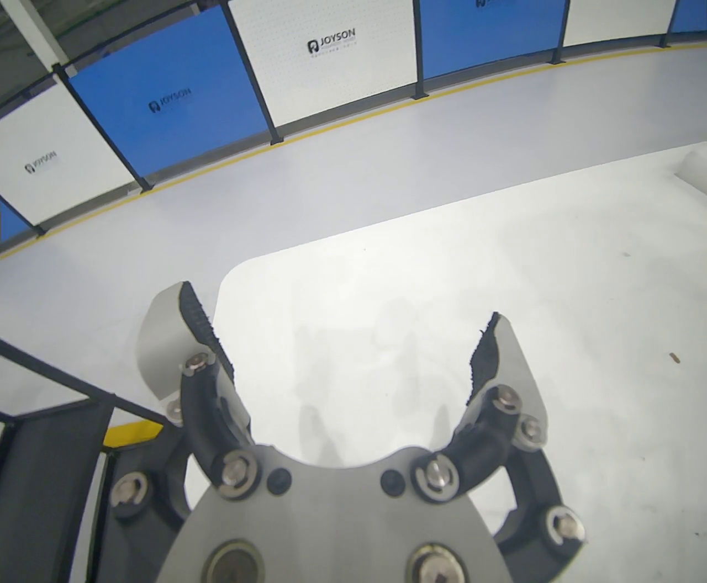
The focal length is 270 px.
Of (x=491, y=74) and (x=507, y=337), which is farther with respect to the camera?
(x=491, y=74)

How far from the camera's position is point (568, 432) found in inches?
7.93

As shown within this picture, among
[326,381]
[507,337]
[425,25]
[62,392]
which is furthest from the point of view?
[425,25]

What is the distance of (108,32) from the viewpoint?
1938mm

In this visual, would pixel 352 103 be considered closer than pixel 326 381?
No

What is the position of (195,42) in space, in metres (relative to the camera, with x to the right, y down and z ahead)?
(-1.183, -2.106, 2.019)

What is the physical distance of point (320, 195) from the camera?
188.4 cm

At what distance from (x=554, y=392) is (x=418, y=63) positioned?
304.3cm

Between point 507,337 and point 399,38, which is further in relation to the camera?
point 399,38

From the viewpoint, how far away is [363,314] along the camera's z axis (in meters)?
0.323

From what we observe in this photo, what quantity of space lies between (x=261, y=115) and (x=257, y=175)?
0.680m

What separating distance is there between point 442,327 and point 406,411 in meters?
0.099

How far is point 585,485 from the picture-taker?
177 mm

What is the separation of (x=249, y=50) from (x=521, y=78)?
2464mm

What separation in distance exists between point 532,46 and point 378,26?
154.0cm

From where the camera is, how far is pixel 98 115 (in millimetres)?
2306

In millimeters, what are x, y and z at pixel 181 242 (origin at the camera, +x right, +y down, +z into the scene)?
(-1184, -405, 1965)

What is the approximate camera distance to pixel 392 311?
1.039 feet

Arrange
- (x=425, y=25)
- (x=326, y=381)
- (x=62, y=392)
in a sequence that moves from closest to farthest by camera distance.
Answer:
(x=326, y=381) < (x=62, y=392) < (x=425, y=25)

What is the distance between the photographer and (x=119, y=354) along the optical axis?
4.512 ft

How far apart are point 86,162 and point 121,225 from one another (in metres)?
0.925

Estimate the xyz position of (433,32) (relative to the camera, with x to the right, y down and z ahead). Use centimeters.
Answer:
(82.6, -226.6, 211.5)

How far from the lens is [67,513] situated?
426 mm
